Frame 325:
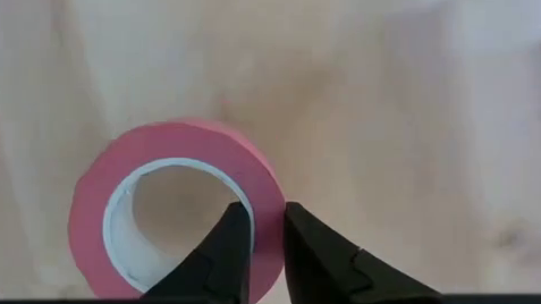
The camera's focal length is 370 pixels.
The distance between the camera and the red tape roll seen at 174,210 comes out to 14.7 centimetres.
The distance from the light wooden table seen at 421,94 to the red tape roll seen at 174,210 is 10.7 centimetres.
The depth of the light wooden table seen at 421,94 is 14.8 centimetres.
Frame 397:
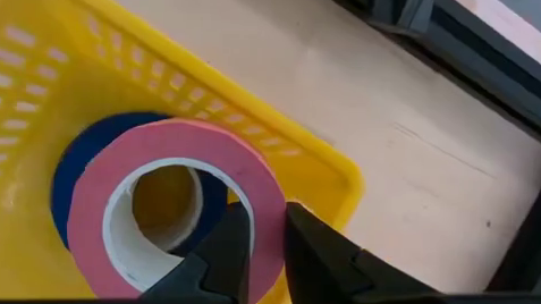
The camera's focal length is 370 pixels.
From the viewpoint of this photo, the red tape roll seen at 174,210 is 14.7 centimetres away.
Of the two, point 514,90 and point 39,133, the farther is point 514,90.
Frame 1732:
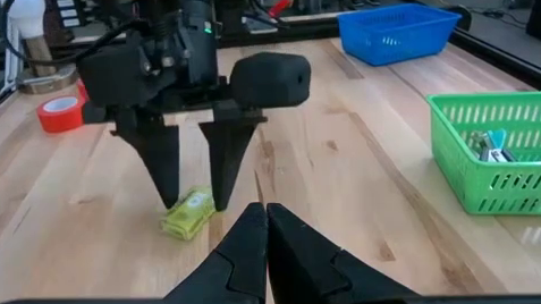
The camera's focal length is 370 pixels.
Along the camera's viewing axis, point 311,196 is 32.0 centimetres out.
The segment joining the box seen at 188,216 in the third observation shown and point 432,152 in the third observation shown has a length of 23.7 centimetres.
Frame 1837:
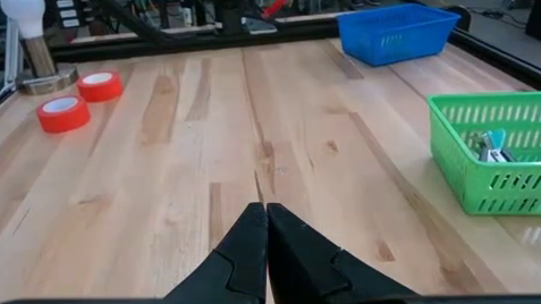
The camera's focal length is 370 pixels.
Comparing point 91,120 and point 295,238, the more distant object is point 91,120.
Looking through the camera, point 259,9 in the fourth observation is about 72.0 centimetres away.
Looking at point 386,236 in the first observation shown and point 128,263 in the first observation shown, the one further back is point 386,236 in the first observation shown.
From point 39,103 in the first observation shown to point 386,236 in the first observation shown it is 14.9 centimetres.
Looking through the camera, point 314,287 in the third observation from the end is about 7.7 centimetres away.
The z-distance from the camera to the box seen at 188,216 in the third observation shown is 28.3 centimetres.
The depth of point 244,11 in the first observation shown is 14.0 centimetres.
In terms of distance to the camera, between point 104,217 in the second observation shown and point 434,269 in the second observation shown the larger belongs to point 434,269 in the second observation shown.
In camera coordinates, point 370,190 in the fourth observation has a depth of 32.6 centimetres.
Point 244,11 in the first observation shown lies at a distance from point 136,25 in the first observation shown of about 4.1 centimetres.
